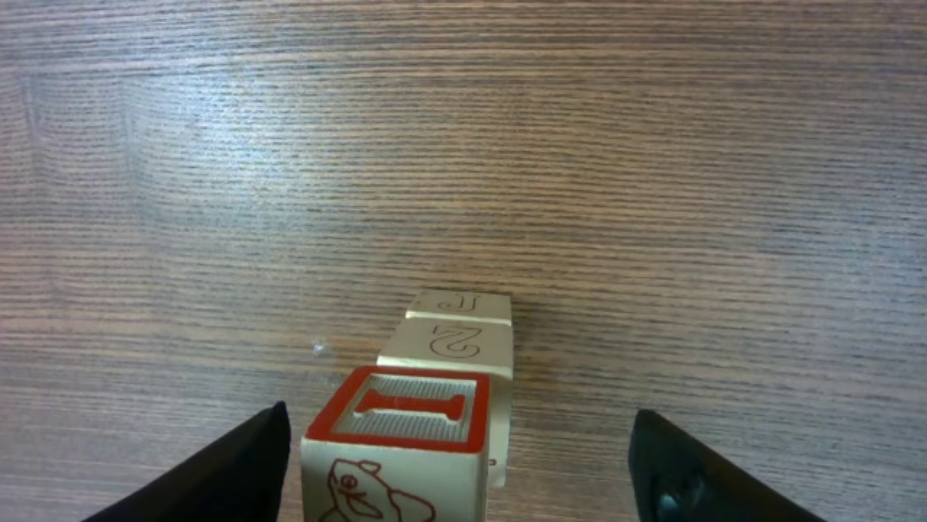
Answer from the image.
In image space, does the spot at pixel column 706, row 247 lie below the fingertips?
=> No.
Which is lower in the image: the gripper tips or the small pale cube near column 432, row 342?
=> In the image, the gripper tips appear lower than the small pale cube near column 432, row 342.
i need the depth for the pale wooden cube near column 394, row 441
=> It's roughly 7.5 cm from the lens.
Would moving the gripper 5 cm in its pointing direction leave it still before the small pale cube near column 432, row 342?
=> no
